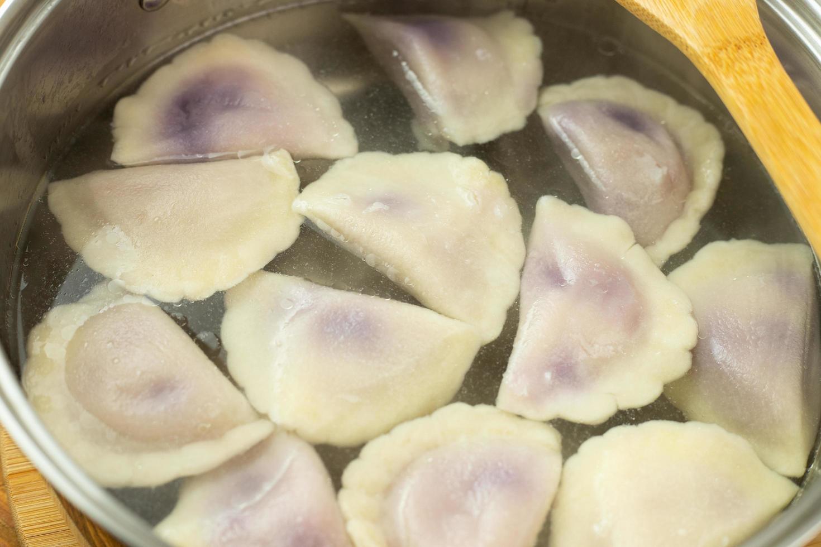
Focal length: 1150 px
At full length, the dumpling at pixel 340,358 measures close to 7.8 centimetres.
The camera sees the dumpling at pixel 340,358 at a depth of 36.6 centimetres.
